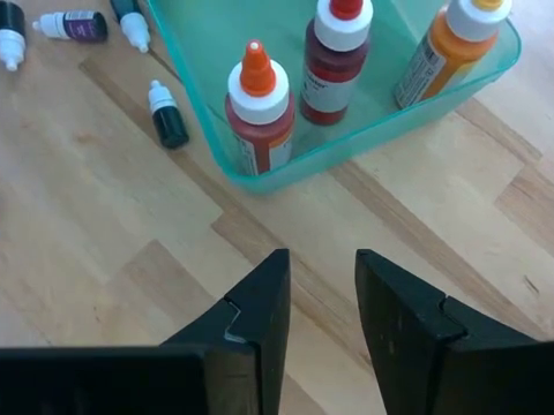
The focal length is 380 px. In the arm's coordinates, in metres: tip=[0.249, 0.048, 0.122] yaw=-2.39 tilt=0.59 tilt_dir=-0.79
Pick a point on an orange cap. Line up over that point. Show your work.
Orange cap: pixel (256, 75)
Going straight down, the gripper lands at: (315, 282)
Error right in the picture ≈ -0.027 m
Error up in the picture ≈ 0.080 m
Picture right, in the arm's axes = (cos(yaw), sin(yaw)) = (cos(-2.39), sin(-2.39)) = (-0.731, -0.683)
Picture up, in the arm's axes = (-sin(yaw), cos(yaw)) = (0.683, -0.731)
Move = error right × picture right + error up × picture up = -0.027 × (-0.731, -0.683) + 0.080 × (0.683, -0.731) = (0.074, -0.040) m
New position = tip + move = (0.249, 0.048) + (0.074, -0.040) = (0.323, 0.008) m
Distance to move = √(0.074² + (-0.040)²) = 0.084 m
Lined up to begin with (within 0.02 m)? 0.084 ≥ 0.02, so no
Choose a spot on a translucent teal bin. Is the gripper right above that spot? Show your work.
Translucent teal bin: pixel (208, 28)
Going straight down, the gripper lands at: (315, 282)
Error right in the picture ≈ -0.080 m
Error up in the picture ≈ 0.187 m
Picture right, in the arm's axes = (cos(yaw), sin(yaw)) = (cos(-2.39), sin(-2.39)) = (-0.731, -0.683)
Picture up, in the arm's axes = (-sin(yaw), cos(yaw)) = (0.683, -0.731)
Move = error right × picture right + error up × picture up = -0.080 × (-0.731, -0.683) + 0.187 × (0.683, -0.731) = (0.186, -0.082) m
New position = tip + move = (0.249, 0.048) + (0.186, -0.082) = (0.435, -0.034) m
Distance to move = √(0.186² + (-0.082)²) = 0.203 m
Lined up (within 0.02 m)? 0.203 ≥ 0.02, so no
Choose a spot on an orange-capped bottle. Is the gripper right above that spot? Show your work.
Orange-capped bottle: pixel (459, 39)
Going straight down, the gripper lands at: (315, 282)
Error right in the picture ≈ 0.074 m
Error up in the picture ≈ 0.123 m
Picture right, in the arm's axes = (cos(yaw), sin(yaw)) = (cos(-2.39), sin(-2.39)) = (-0.731, -0.683)
Picture up, in the arm's axes = (-sin(yaw), cos(yaw)) = (0.683, -0.731)
Move = error right × picture right + error up × picture up = 0.074 × (-0.731, -0.683) + 0.123 × (0.683, -0.731) = (0.030, -0.140) m
New position = tip + move = (0.249, 0.048) + (0.030, -0.140) = (0.279, -0.092) m
Distance to move = √(0.030² + (-0.140)²) = 0.143 m
Lined up (within 0.02 m)? 0.143 ≥ 0.02, so no
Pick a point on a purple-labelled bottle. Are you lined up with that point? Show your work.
Purple-labelled bottle: pixel (80, 24)
Going straight down, the gripper lands at: (315, 282)
Error right in the picture ≈ -0.163 m
Error up in the picture ≈ 0.174 m
Picture right, in the arm's axes = (cos(yaw), sin(yaw)) = (cos(-2.39), sin(-2.39)) = (-0.731, -0.683)
Picture up, in the arm's axes = (-sin(yaw), cos(yaw)) = (0.683, -0.731)
Move = error right × picture right + error up × picture up = -0.163 × (-0.731, -0.683) + 0.174 × (0.683, -0.731) = (0.238, -0.016) m
New position = tip + move = (0.249, 0.048) + (0.238, -0.016) = (0.487, 0.032) m
Distance to move = √(0.238² + (-0.016)²) = 0.239 m
Lined up (within 0.02 m)? 0.239 ≥ 0.02, so no
